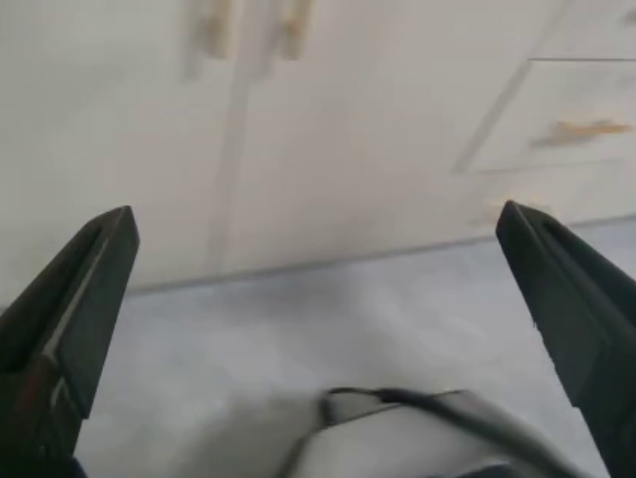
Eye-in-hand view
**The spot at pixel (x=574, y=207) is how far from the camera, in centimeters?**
111.9

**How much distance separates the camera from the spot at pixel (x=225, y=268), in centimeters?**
82.3

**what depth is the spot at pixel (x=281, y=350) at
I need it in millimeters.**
906

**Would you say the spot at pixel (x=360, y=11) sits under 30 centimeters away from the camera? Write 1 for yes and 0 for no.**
0

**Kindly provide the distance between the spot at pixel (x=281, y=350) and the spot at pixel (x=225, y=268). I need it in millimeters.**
198

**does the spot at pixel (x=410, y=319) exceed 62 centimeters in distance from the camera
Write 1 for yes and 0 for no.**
1

